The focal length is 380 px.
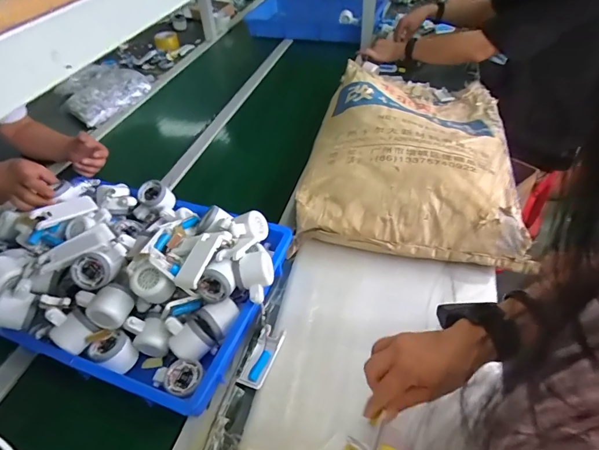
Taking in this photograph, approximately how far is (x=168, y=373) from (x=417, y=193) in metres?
0.530

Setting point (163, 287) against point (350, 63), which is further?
point (350, 63)

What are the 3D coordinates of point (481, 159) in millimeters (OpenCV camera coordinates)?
(392, -141, 820)

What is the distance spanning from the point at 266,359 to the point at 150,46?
150.1cm

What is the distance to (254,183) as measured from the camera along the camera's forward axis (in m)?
2.344

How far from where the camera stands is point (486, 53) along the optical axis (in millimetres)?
1090

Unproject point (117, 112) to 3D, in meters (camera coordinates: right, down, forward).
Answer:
(-0.588, -0.365, 1.236)

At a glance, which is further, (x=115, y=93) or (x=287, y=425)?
(x=115, y=93)

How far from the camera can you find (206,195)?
7.673 ft

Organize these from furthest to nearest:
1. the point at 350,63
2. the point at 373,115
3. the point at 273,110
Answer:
the point at 273,110 → the point at 350,63 → the point at 373,115

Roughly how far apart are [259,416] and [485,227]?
1.630 ft

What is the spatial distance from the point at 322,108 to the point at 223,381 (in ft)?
5.102

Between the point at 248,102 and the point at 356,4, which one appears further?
the point at 248,102

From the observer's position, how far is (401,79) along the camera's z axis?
1253mm

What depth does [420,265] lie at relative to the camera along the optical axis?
29.82 inches

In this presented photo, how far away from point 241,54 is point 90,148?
1.131 m

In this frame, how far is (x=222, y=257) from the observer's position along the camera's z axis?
0.625 meters

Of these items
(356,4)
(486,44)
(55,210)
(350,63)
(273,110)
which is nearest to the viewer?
(55,210)

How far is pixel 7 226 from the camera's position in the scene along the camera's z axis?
28.64 inches

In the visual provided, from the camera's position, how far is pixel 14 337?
601 mm

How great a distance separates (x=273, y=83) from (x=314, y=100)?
0.232 metres

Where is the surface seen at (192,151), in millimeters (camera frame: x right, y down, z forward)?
(-613, -421, 2178)

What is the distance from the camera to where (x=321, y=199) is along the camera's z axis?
76.6cm
